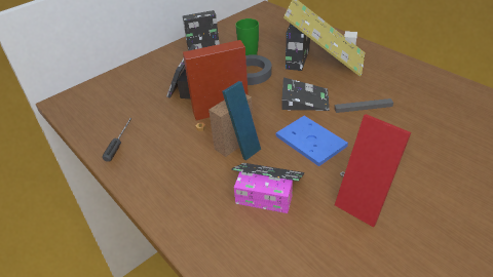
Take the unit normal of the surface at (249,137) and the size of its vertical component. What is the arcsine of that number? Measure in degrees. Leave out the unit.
17

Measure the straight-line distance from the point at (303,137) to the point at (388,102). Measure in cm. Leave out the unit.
23.7

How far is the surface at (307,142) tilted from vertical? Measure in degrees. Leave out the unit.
83

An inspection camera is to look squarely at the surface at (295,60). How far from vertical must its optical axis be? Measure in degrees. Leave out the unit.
90

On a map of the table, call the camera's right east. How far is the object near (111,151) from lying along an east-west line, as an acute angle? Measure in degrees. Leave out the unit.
80

